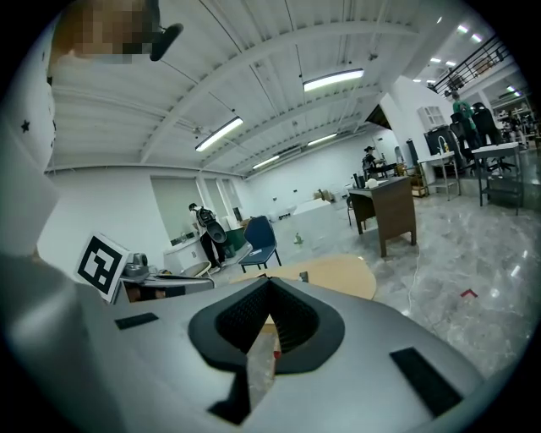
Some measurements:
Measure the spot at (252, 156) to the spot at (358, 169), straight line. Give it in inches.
Close to 165.2in.
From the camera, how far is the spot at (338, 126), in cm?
Close to 351.4cm.
